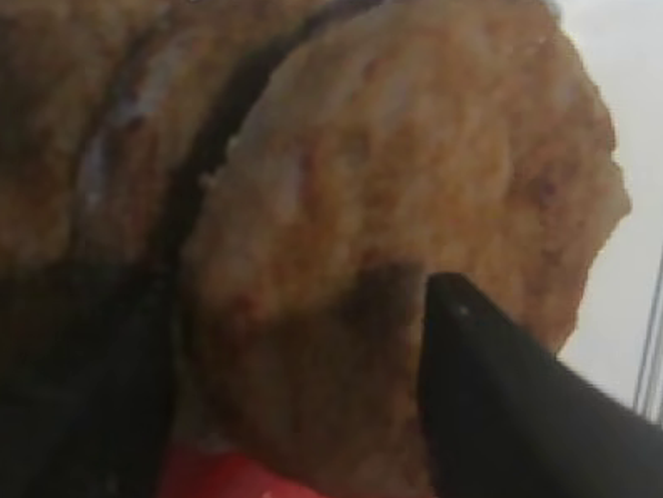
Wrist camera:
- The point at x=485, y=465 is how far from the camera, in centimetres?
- 9.2 centimetres
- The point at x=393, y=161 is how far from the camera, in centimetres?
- 11.2 centimetres
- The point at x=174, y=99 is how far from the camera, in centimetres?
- 11.8 centimetres
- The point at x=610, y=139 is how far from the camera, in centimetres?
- 14.6 centimetres
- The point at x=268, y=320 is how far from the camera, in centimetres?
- 11.2 centimetres
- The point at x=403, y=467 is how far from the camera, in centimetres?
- 13.6 centimetres
